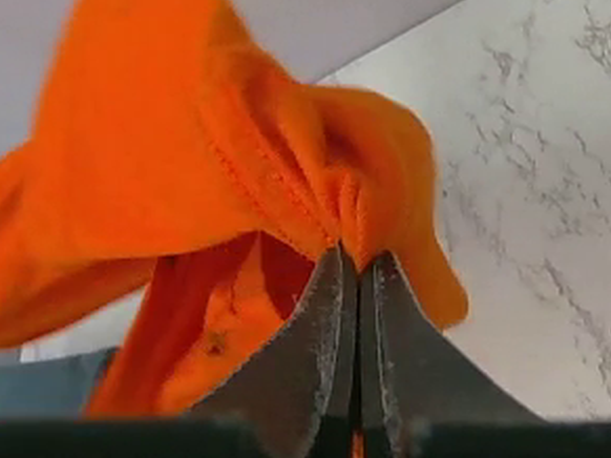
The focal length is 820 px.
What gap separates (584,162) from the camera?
54.3 cm

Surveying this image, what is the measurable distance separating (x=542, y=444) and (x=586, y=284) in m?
0.510

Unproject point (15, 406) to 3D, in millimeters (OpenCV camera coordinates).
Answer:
(-245, 149, 733)

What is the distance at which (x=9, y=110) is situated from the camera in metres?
0.819

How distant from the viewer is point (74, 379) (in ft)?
2.264

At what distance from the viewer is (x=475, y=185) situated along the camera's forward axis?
60.2 centimetres

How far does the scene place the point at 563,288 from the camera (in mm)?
524

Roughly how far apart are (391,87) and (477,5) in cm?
10.1

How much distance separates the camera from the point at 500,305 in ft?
1.817

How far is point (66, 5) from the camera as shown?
2.246 ft

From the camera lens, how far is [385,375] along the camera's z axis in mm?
91

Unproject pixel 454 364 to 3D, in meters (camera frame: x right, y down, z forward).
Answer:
(0.017, 0.015, 0.093)

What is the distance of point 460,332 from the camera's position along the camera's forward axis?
56.9cm

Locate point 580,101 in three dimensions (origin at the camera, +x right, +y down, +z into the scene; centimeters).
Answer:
(19.5, -8.9, 56.1)

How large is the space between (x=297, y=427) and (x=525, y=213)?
512 mm
